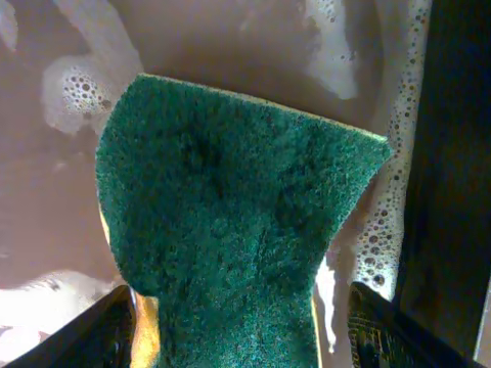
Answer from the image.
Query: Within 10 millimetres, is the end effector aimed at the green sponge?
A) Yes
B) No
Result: B
